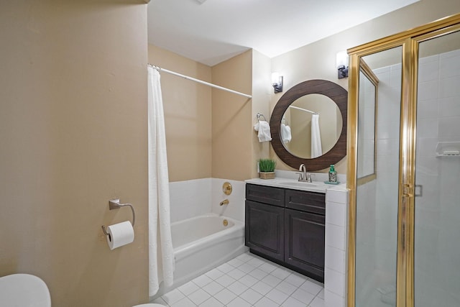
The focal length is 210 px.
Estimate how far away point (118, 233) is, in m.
1.188
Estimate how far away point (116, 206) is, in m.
1.258
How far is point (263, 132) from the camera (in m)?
2.650
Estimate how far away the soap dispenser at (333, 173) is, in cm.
221.1
